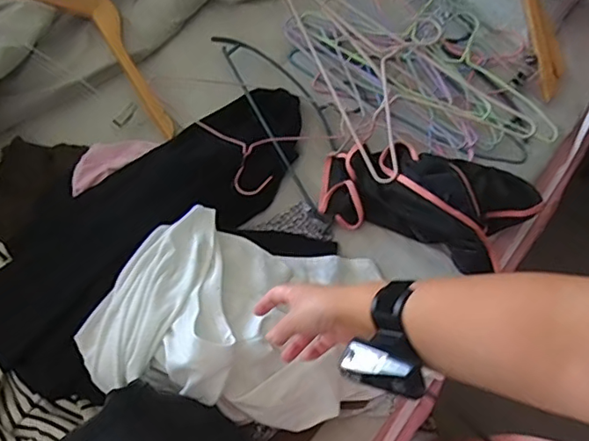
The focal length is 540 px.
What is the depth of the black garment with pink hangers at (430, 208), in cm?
82.1
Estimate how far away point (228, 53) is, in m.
0.895
